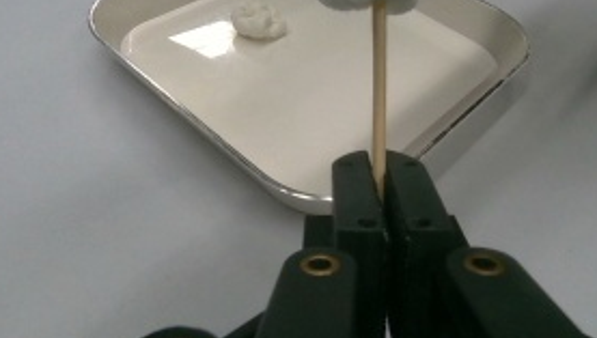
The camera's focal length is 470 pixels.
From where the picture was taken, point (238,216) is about 15.8 centimeters away.
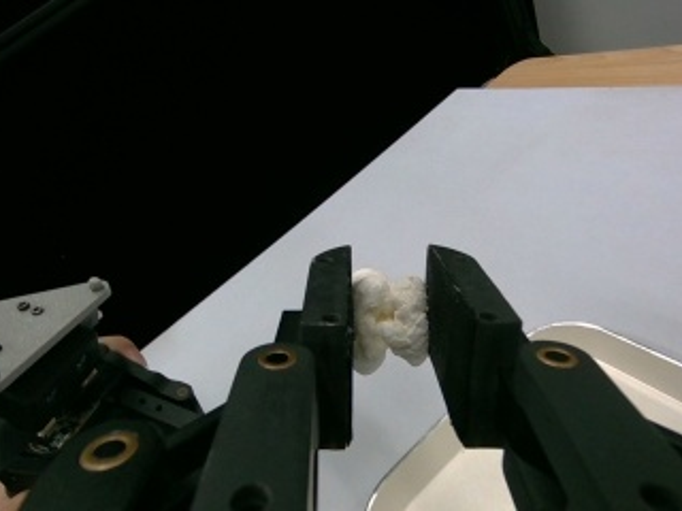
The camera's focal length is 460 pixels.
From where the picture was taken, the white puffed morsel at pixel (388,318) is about 9.6 centimeters away.
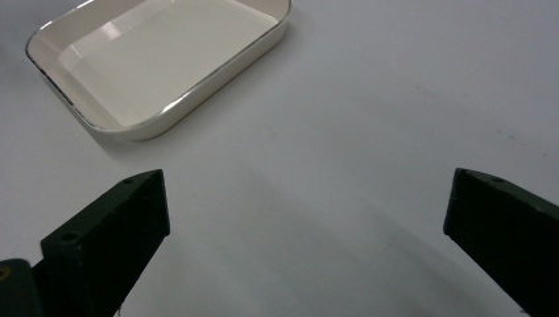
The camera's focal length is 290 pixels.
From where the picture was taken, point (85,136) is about 17.2 centimeters away.
